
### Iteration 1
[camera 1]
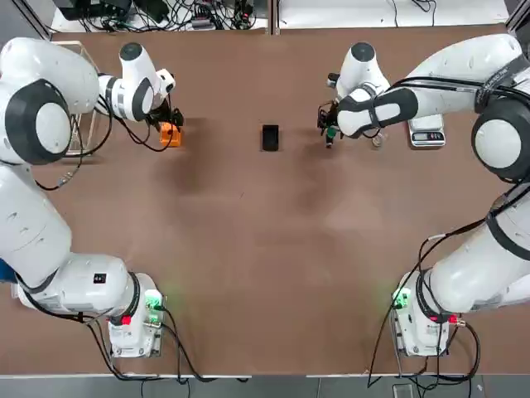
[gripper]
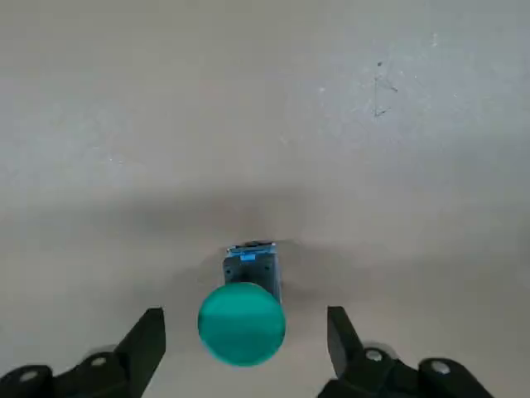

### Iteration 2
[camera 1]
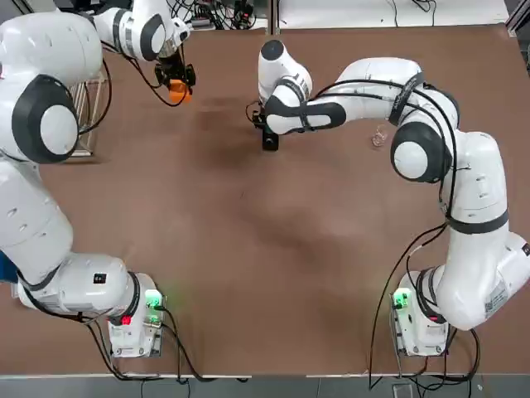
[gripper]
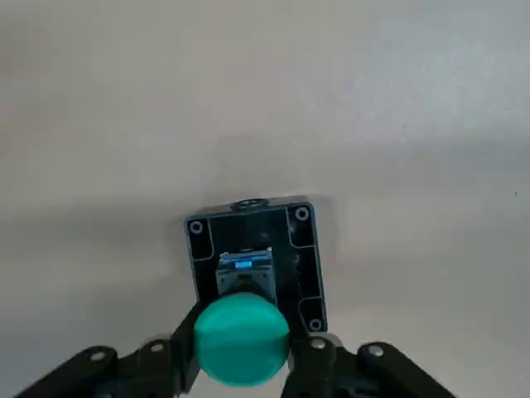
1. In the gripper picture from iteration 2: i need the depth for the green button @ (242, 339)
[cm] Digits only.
12.6

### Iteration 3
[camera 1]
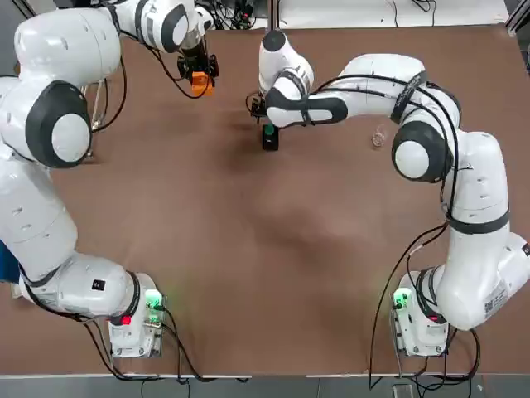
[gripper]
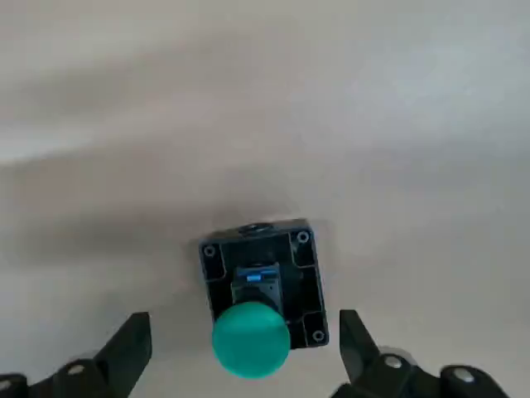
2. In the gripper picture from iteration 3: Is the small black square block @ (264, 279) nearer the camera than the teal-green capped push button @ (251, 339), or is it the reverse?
teal-green capped push button
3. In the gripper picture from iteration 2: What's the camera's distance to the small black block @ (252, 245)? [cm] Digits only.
17.9
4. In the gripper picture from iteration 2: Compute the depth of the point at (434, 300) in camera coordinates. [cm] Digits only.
21.0
